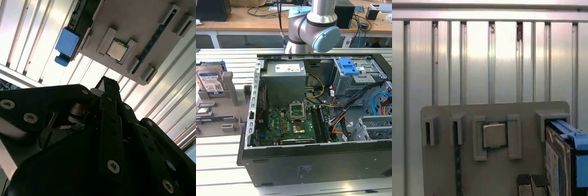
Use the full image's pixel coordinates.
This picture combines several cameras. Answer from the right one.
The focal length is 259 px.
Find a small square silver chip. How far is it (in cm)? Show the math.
Position in the image: (494, 135)
Edges: (494, 123), (494, 148)
Apparent span = 148 − 123 = 25 px
True span ≈ 3.4 cm
Distance = focal length × true span / apparent span = 259 × 3.4 / 25 = 35.2 cm
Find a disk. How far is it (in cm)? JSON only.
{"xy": [559, 157], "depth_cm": 25.1}
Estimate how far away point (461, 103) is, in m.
0.366
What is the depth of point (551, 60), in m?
0.370
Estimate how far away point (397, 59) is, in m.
0.362
